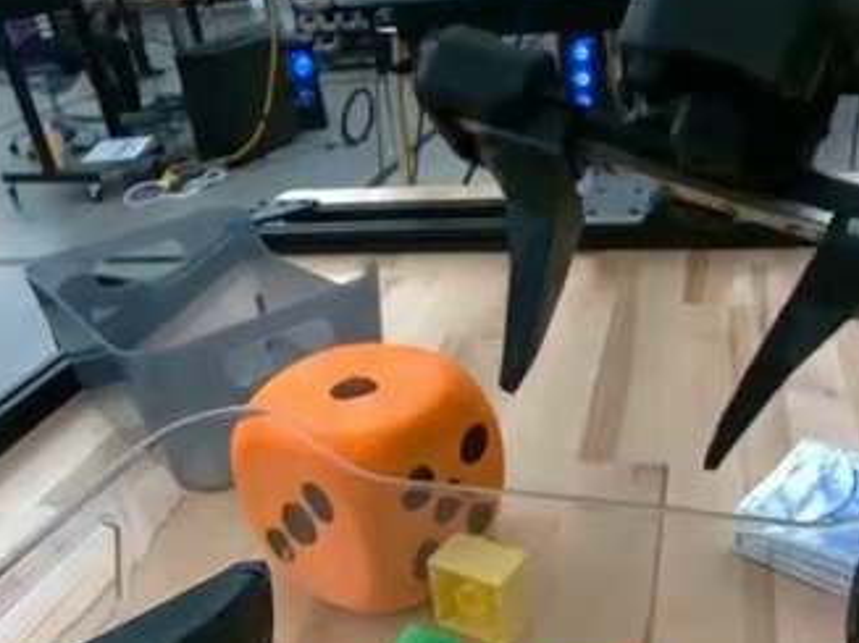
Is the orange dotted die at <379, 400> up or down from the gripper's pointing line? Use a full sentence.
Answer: To aim directly at the orange dotted die at <379, 400>, the end effector must shift, in its own frame, down.
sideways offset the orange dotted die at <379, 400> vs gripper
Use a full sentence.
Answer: The left/right displacement of the orange dotted die at <379, 400> relative to the tool tip is 0.051 metres left.
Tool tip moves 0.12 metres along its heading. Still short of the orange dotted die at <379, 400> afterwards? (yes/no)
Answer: Yes
